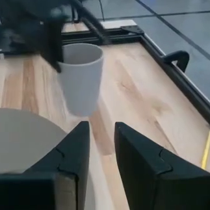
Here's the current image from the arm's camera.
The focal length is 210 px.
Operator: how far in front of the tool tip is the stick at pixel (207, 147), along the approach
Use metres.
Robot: 0.207 metres
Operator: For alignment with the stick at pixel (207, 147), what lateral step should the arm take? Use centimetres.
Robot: right by 20.0 centimetres
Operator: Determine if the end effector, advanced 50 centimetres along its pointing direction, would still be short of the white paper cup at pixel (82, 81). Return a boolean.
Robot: false
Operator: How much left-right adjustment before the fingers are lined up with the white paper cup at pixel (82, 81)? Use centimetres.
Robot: left by 1.2 centimetres
